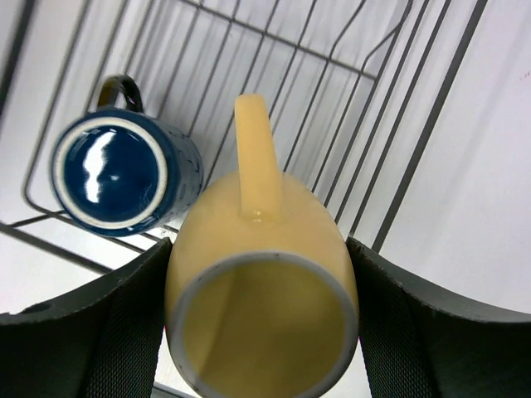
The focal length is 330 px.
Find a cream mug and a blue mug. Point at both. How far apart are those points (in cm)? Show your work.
Cream mug: pixel (262, 311), depth ≈ 9.6 cm
Blue mug: pixel (126, 172), depth ≈ 20.4 cm
Gap in the image plane ≈ 10.0 cm
Depth gap = 20.4 - 9.6 = 10.8 cm
Distance = sqrt(gap in the image plane^2 + depth gap^2) = sqrt(10.0^2 + 10.8^2) = 14.7 cm
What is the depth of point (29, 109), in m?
0.30
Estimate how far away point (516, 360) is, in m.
0.05
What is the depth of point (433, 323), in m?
0.07
